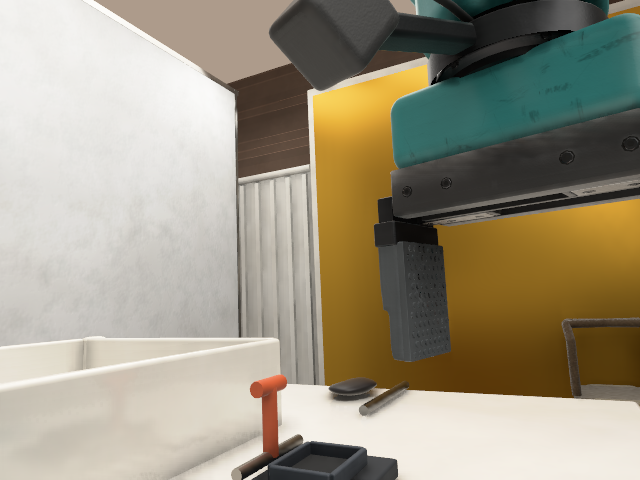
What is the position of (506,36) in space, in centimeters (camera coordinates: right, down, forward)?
(6.5, -7.1, 15.9)

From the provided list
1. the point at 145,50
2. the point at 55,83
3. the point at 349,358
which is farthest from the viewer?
the point at 349,358

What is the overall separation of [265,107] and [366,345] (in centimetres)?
181.1

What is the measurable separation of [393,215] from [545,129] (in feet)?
0.231

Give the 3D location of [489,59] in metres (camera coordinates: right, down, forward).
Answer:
(0.063, -0.067, 0.168)

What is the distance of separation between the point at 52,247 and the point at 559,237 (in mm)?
2071

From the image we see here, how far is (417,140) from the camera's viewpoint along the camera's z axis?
0.618 ft

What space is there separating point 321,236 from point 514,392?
4.060ft

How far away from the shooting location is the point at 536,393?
2.003 metres

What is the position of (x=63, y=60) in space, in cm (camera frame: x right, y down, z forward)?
(-99.4, -69.6, 176.2)

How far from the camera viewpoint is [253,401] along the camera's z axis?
61.4 centimetres

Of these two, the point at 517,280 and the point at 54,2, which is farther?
the point at 517,280

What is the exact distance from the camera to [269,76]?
3217 mm

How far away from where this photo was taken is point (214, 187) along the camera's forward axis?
98.01 inches

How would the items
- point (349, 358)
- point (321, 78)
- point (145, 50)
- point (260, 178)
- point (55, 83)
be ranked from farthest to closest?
point (260, 178)
point (349, 358)
point (145, 50)
point (55, 83)
point (321, 78)

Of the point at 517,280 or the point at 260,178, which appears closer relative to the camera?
the point at 517,280

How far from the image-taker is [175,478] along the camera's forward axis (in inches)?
18.75

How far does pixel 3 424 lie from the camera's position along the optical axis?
0.341 m

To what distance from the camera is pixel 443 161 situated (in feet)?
0.593

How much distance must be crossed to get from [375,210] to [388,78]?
28.71 inches

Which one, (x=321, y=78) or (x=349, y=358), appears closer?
(x=321, y=78)

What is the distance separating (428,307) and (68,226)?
1.806 meters

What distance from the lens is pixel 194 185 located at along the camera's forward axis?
234.9 centimetres
